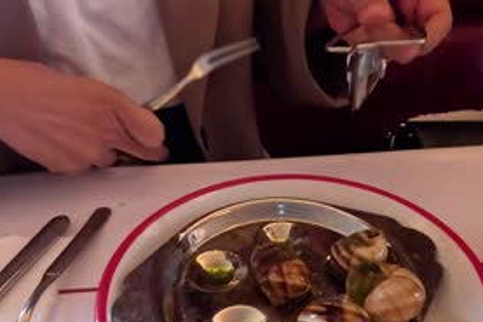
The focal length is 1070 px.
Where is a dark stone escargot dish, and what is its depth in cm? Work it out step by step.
Position in the image: (283, 293)
Edges: (112, 310), (440, 279)
Apparent size = sqrt((440 - 112)**2 + (310 - 279)**2) = 329 px
Physical size ~ 18.9 cm
Distance = focal length * physical size / apparent size = 1070 * 18.9 / 329 = 61.5 cm
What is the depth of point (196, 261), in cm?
64.0
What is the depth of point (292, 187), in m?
0.712
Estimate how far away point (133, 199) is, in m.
0.728
